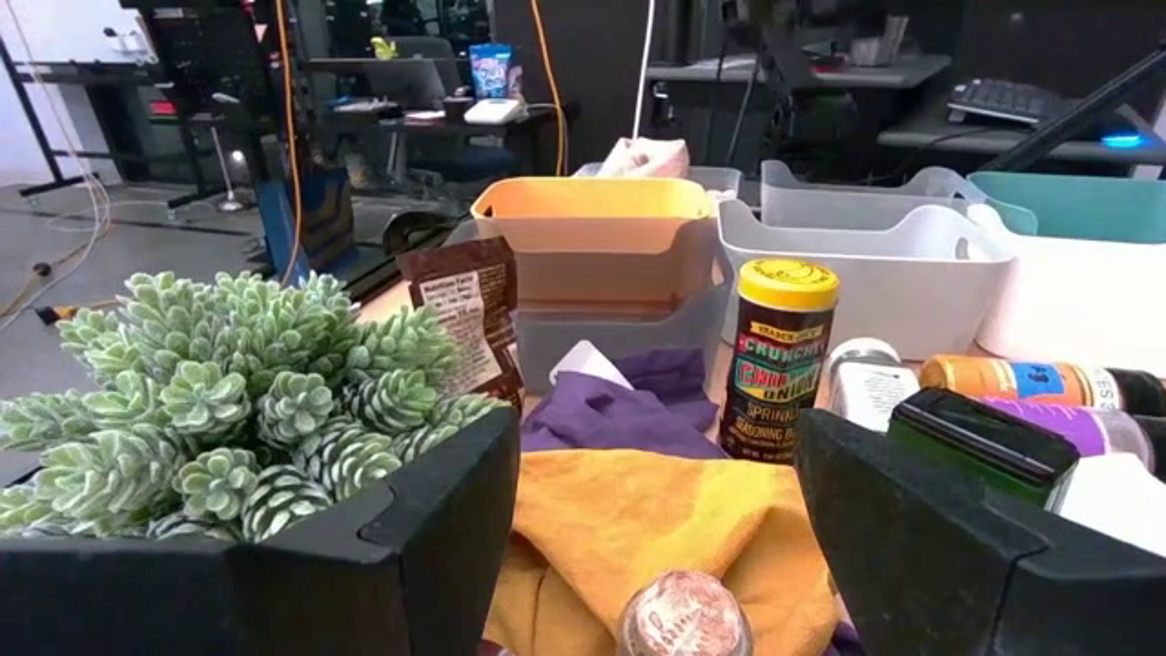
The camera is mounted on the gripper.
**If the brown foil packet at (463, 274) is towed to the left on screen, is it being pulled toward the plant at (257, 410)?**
yes

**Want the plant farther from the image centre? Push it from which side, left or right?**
right

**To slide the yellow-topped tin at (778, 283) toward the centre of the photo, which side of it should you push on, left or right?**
right

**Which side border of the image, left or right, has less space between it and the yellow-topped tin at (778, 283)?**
right

